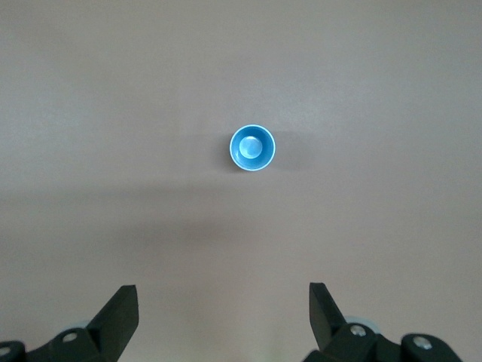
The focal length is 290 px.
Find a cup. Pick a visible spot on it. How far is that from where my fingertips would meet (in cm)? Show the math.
Where the fingertips would meet: pixel (223, 288), depth: about 16.4 cm
Cup: pixel (253, 147), depth: about 59.4 cm
Forward = object depth - fingertip depth = 59.4 - 16.4 = 43.0 cm
Right of the fingertips: about 3.2 cm
Down from the fingertips: about -13.0 cm
Total distance = sqrt(forward^2 + right^2 + down^2) = sqrt(43.0^2 + 3.2^2 + (-13.0)^2) = 45.0 cm
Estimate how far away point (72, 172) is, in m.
0.613
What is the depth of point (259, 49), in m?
0.571
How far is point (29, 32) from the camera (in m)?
0.575
